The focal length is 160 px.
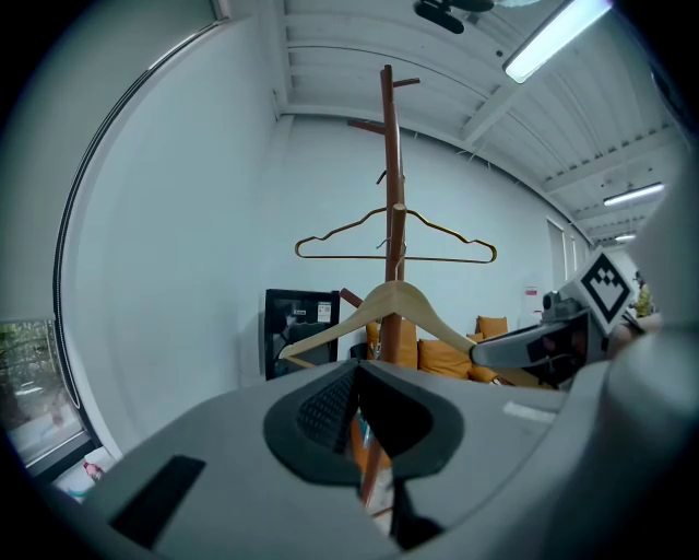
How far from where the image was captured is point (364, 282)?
1.239 meters

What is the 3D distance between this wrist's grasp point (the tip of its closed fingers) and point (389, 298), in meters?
0.121

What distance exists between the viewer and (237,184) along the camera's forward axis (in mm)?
857

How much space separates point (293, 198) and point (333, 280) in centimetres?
74.2

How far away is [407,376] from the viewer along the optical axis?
80 millimetres

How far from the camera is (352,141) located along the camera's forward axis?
1.296m

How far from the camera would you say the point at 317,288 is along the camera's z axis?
3.933 ft

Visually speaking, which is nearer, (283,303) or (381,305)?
(381,305)

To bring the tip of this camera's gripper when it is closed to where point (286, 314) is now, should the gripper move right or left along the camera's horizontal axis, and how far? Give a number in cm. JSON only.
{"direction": "left", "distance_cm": 33.4}

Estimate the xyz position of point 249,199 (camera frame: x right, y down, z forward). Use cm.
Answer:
(-76.7, -59.2, 105.7)

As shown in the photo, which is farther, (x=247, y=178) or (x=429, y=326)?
(x=247, y=178)

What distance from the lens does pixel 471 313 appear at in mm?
1310

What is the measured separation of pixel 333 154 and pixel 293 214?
68.0 centimetres

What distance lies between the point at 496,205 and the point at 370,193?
152.0 cm

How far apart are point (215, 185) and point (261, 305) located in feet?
2.814

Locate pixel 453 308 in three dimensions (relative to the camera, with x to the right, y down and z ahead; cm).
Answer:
(89.1, 26.9, 129.0)

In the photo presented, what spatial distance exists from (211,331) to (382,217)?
141.5 cm

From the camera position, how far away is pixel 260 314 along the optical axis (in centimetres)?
114.6

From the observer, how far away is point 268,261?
3.841 feet

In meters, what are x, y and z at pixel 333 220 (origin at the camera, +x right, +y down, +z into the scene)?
(-0.139, -0.451, 1.238)

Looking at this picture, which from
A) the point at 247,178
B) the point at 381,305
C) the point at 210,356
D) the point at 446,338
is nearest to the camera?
the point at 446,338

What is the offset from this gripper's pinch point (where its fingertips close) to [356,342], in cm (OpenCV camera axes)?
(3.1, 43.7, 108.9)

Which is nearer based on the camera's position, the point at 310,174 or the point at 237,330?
the point at 237,330

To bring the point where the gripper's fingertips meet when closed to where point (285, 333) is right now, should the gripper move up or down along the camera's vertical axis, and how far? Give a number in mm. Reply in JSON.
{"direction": "down", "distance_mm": 226}

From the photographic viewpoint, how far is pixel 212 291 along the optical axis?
0.746 m

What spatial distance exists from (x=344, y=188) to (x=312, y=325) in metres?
1.089

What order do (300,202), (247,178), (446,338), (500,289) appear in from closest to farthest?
(446,338) → (247,178) → (300,202) → (500,289)
